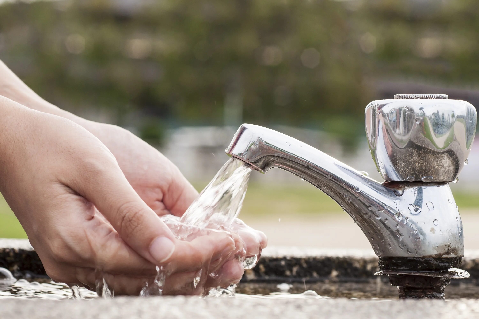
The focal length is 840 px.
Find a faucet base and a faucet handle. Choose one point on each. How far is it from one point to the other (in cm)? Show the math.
Faucet base: pixel (421, 275), depth ≈ 40.0 cm
Faucet handle: pixel (420, 136), depth ≈ 39.4 cm
Gap across the image ≈ 6.6 cm
Depth gap = 40.0 - 39.4 = 0.6 cm
Distance = sqrt(gap across the image^2 + depth gap^2) = sqrt(6.6^2 + 0.6^2) = 6.6 cm
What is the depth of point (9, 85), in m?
0.525
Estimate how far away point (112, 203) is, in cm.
37.3
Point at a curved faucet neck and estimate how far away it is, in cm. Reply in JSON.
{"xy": [362, 195], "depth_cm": 40.4}
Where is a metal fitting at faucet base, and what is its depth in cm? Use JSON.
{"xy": [419, 286], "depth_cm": 40.6}
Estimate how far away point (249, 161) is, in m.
0.404
